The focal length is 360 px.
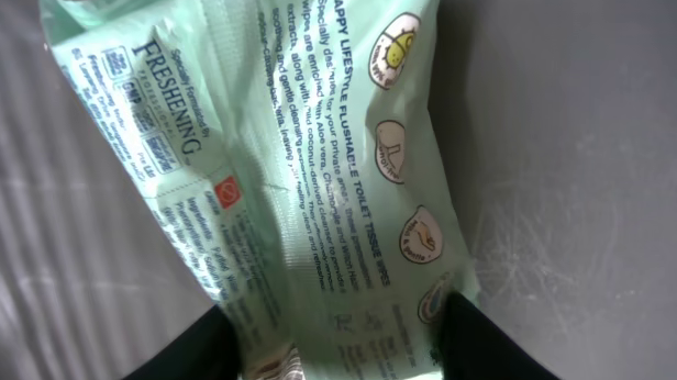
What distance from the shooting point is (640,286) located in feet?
0.316

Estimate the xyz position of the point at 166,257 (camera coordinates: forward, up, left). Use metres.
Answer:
(0.119, -0.023, 0.058)

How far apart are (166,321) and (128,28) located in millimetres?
101

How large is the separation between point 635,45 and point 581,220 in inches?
1.70

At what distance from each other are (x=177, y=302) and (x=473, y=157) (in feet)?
0.352

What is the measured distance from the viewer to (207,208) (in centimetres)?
7.1

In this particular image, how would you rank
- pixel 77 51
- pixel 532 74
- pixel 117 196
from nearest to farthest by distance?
pixel 77 51 → pixel 532 74 → pixel 117 196

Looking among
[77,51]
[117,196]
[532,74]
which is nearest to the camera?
[77,51]

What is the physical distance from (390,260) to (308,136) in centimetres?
3.0

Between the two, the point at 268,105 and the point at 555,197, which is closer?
the point at 268,105

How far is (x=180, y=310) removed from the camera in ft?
0.407

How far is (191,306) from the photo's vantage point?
12.3 cm

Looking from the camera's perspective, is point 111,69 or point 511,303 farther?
point 511,303

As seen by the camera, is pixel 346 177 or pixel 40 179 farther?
pixel 40 179

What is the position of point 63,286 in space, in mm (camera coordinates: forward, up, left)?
(129, -35, 101)

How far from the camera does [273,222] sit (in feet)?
0.247

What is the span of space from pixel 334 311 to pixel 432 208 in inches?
1.19

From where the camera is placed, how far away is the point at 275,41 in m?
0.069

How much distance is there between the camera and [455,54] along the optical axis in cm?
8.8

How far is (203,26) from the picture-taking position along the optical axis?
0.069 metres

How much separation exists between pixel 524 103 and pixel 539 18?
19mm

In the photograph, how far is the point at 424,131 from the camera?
0.252 ft

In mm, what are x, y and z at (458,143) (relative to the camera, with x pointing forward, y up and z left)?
(93, 12, -31)
